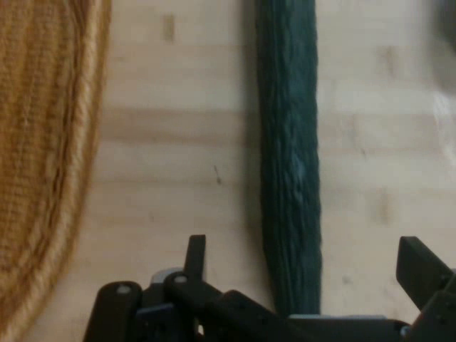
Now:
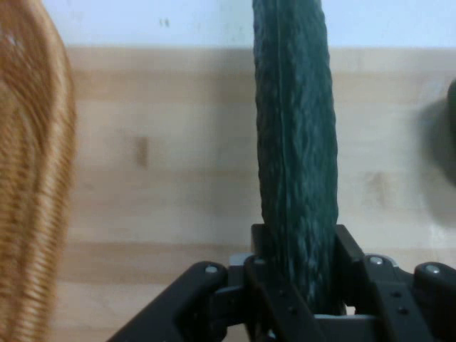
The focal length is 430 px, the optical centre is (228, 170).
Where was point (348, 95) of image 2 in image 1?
out of view
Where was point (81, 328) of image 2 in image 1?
[122, 178]
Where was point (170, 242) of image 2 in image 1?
[197, 109]
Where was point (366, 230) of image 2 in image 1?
[375, 98]
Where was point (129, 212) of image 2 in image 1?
[159, 82]
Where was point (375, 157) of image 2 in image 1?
[387, 31]
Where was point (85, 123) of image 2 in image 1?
[117, 2]
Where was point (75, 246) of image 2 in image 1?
[113, 111]
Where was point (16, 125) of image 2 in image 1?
[55, 3]
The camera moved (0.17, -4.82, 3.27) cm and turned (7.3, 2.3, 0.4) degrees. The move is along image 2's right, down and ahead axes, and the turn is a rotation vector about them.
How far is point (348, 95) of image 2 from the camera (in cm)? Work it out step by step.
Same point in image 1: out of view, so can't triangulate
Estimated depth: about 29.2 cm
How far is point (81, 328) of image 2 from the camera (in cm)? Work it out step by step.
Same point in image 1: (122, 178)
Lens distortion: small
With the camera's turn undone = (122, 178) rotated by (-7.3, -2.3, -0.4) degrees = (102, 234)
Disparity in y = 234 - 328 = -94 px
Pixels from centre = 234 - 170 = 64 px
Depth = (focal length * move down - pixels from centre * move ahead) / disparity = (430 * (-4.82) - 64 * 3.27) / (-94) = (-2072.6 - 209.28) / (-94) = -2281.88 / (-94) = 24.3 cm
